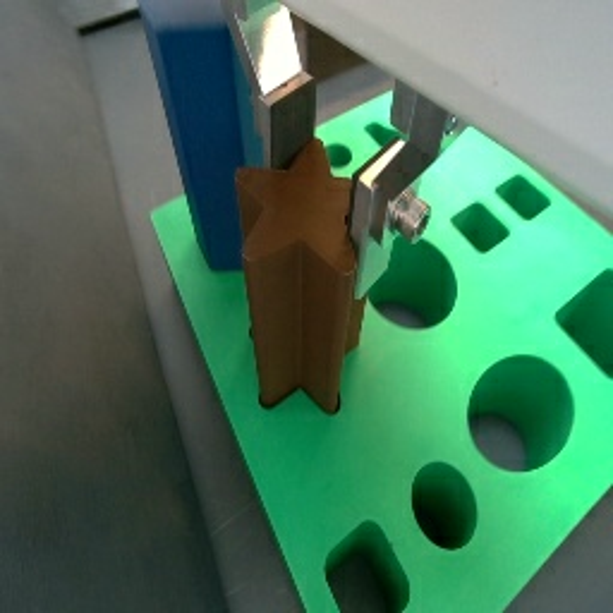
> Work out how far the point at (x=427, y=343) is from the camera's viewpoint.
Approx. 7.5 inches.
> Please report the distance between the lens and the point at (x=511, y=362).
Approx. 7.5 inches.
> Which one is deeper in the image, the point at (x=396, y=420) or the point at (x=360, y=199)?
The point at (x=396, y=420).
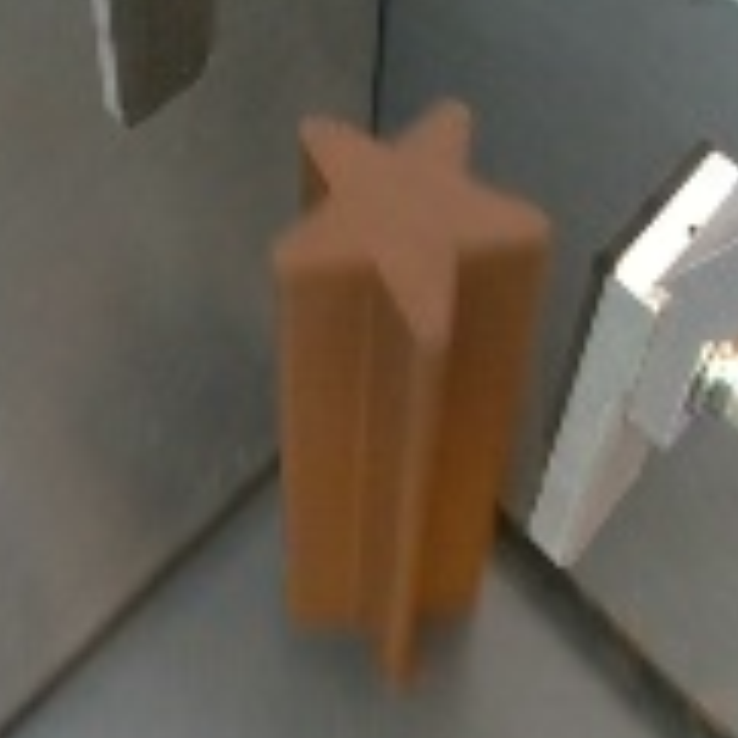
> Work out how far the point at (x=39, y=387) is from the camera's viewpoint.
Approx. 9.3 inches.
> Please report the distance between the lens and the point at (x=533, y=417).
Approx. 10.4 inches.
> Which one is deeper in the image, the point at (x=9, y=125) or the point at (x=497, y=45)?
The point at (x=497, y=45).
